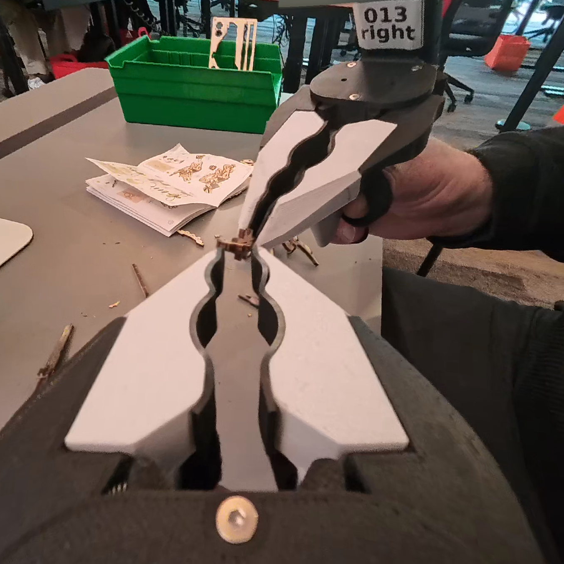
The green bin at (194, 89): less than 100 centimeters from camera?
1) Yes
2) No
1) Yes
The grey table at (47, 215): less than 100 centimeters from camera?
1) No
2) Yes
2) Yes
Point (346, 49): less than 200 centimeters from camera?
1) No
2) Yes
1) No
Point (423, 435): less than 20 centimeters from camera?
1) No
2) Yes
2) Yes
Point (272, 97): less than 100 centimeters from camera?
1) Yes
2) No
1) Yes
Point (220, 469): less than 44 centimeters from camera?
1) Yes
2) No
1) Yes
